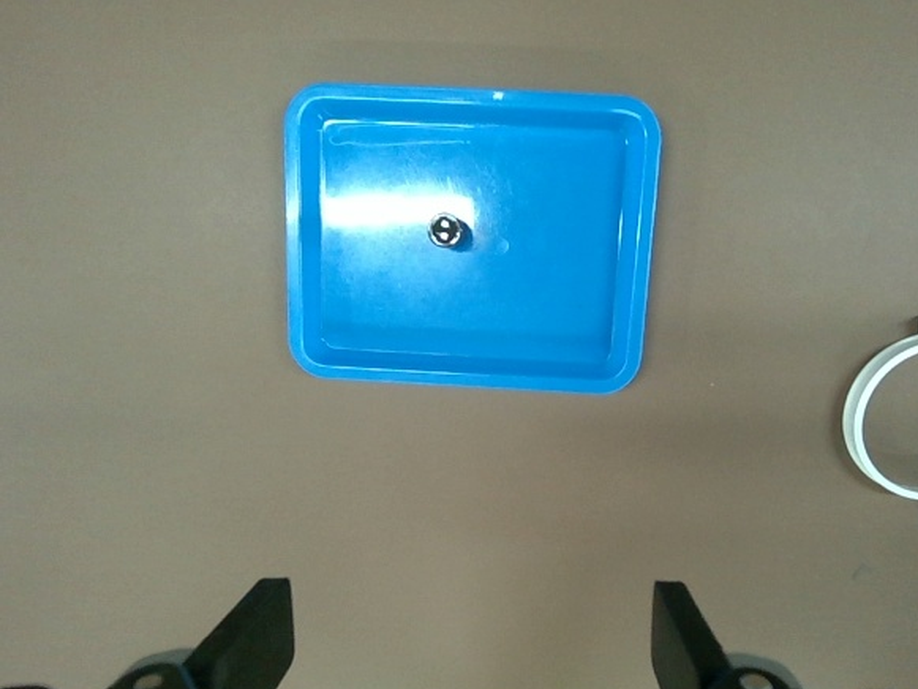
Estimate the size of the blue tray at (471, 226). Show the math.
True size ≈ 32.8 cm
Opposite edges: (288, 230), (649, 246)
Size in pixels = √((649 − 288)² + (246 − 230)²) = 361 px
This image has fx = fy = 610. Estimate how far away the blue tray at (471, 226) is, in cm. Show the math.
Distance from the camera = focal length × true size ÷ size in pixels = 610 × 32.8 ÷ 361 = 55.4 cm
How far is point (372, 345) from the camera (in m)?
0.603
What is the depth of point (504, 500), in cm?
63.4
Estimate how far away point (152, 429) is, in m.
0.631
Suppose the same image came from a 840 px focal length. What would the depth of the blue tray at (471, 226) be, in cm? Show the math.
Distance from the camera = focal length × true size ÷ size in pixels = 840 × 32.8 ÷ 361 = 76.3 cm
